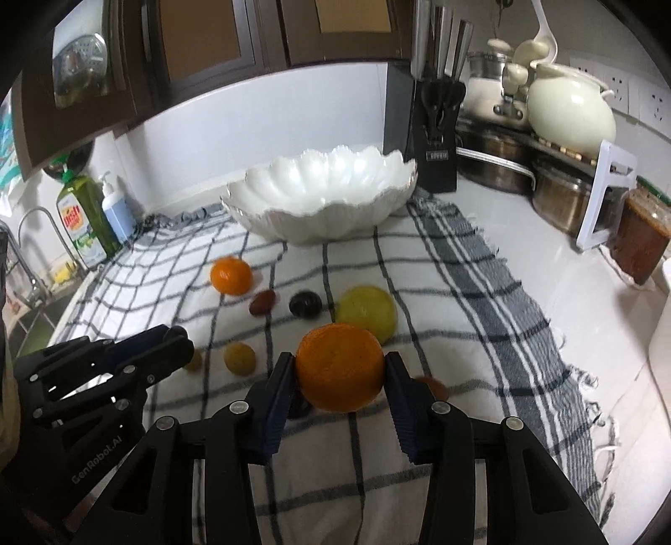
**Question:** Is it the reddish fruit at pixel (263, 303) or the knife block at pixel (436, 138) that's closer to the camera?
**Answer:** the reddish fruit

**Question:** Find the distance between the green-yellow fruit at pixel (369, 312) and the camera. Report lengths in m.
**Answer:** about 0.181 meters

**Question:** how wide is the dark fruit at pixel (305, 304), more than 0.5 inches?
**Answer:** yes

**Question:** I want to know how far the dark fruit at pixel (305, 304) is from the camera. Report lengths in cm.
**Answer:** about 22.0 centimeters

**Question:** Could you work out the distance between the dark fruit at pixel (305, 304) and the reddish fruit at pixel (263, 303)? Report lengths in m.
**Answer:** about 0.048 meters

